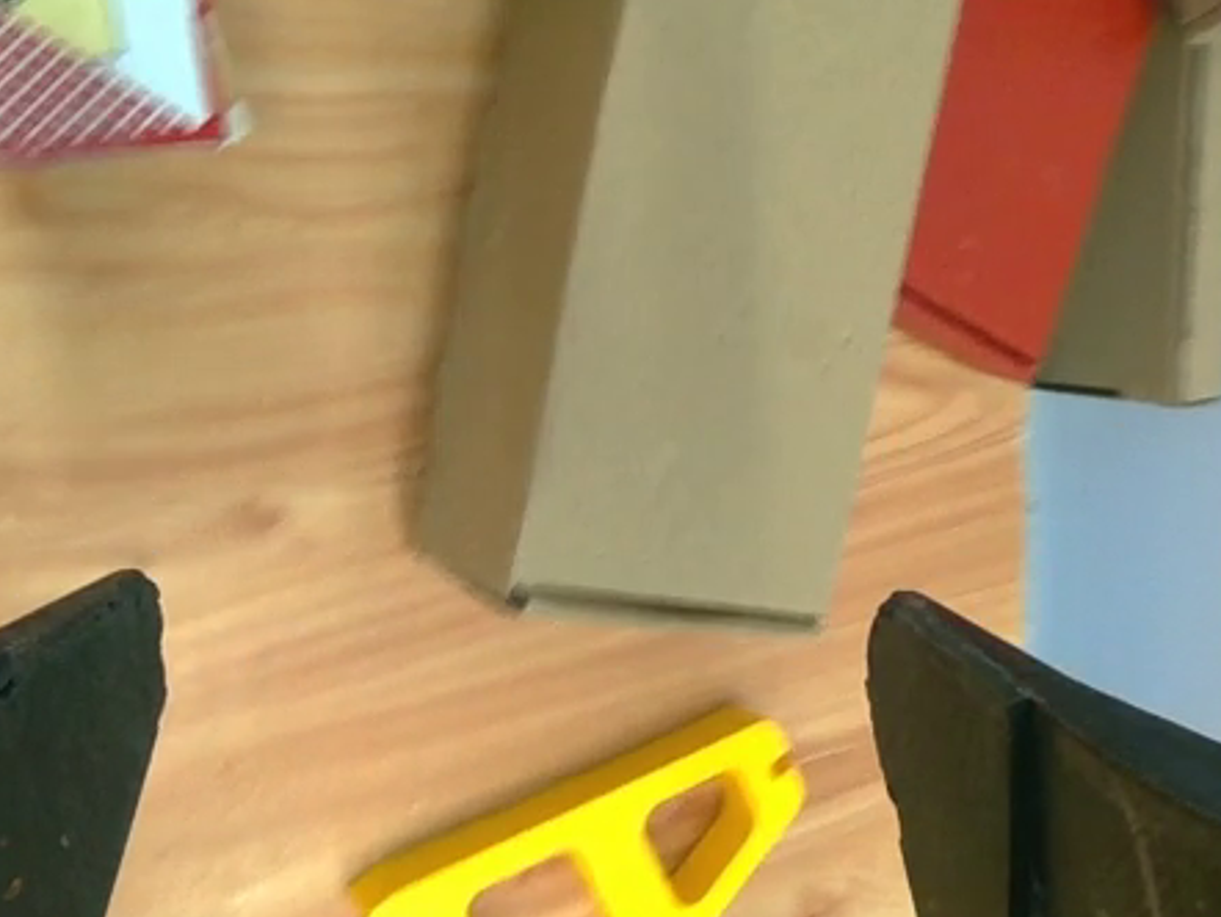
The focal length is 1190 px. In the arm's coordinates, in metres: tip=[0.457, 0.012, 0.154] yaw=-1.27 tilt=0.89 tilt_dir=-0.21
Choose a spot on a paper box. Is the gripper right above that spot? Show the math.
Paper box: at (1064, 9)
Where the gripper would land: (223, 472)
Gap right in the image ≈ 0.245 m
Gap up in the image ≈ 0.122 m
Image right, in the arm's axes = (cos(yaw), sin(yaw)) = (cos(-1.27), sin(-1.27)) = (0.296, -0.955)
Image up, in the arm's axes = (-sin(yaw), cos(yaw)) = (0.955, 0.296)
Move = gap right * image right + gap up * image up = 0.245 * (0.296, -0.955) + 0.122 * (0.955, 0.296) = (0.189, -0.198) m
Target = tip + move = (0.457, 0.012) + (0.189, -0.198) = (0.646, -0.186) m
Distance to move = sqrt(0.189^2 + (-0.198)^2) = 0.274 m
Lined up (within 0.02 m)? 0.274 >= 0.02, so no
